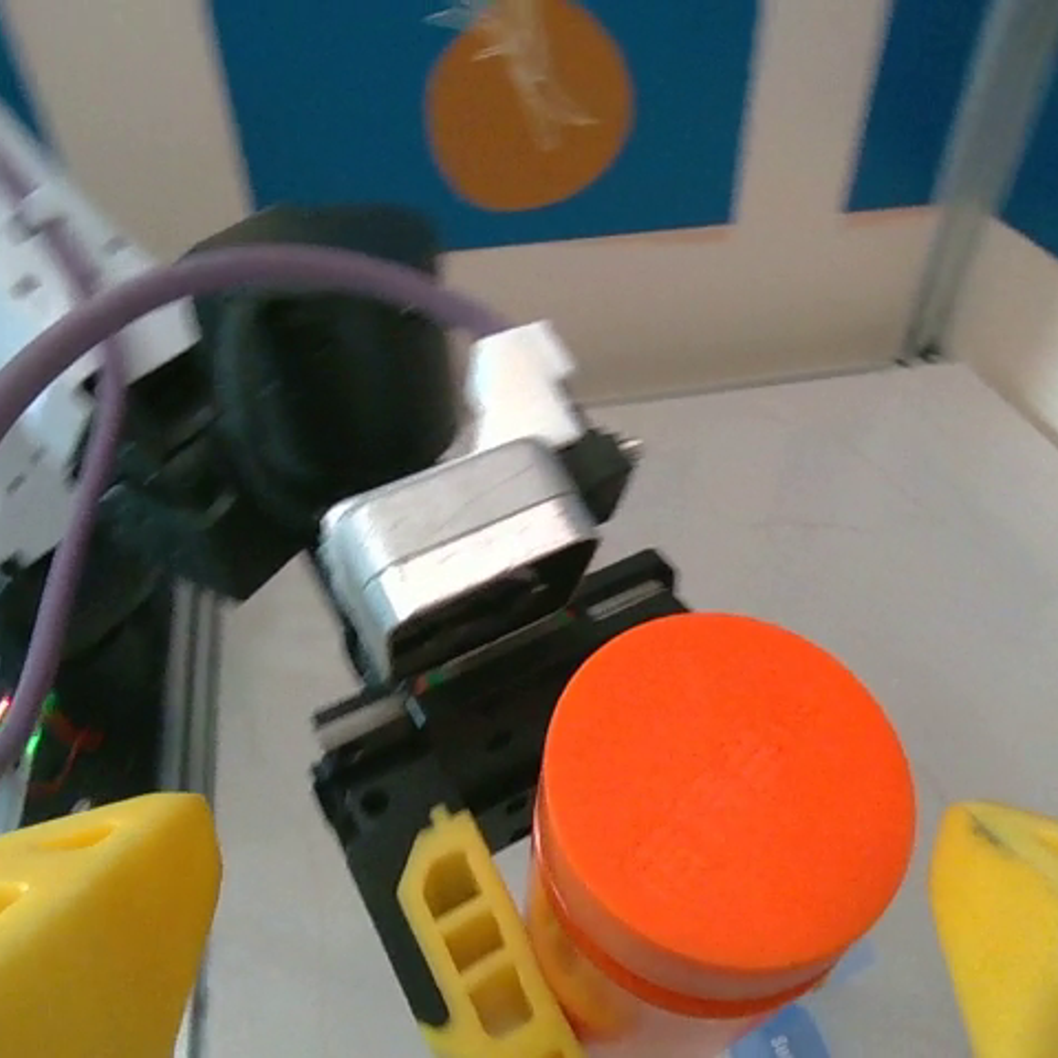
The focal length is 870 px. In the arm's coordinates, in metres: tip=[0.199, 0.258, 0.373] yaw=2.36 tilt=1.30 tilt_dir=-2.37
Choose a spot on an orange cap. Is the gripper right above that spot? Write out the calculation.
Orange cap: at (726, 803)
Spot straight below the gripper: (568, 903)
Offset right in the image ≈ 0.021 m
Offset up in the image ≈ 0.012 m
Image right, in the arm's axes = (cos(yaw), sin(yaw)) = (cos(2.36), sin(2.36)) = (-0.710, 0.704)
Image up, in the arm's axes = (-sin(yaw), cos(yaw)) = (-0.704, -0.710)
Move = offset right × image right + offset up × image up = 0.021 × (-0.710, 0.704) + 0.012 × (-0.704, -0.710) = (-0.023, 0.006) m
Target = tip + move = (0.199, 0.258) + (-0.023, 0.006) = (0.176, 0.264) m
Length of the move = √((-0.023)² + 0.006²) = 0.024 m
Lined up (within 0.02 m)? 0.024 ≥ 0.02, so no
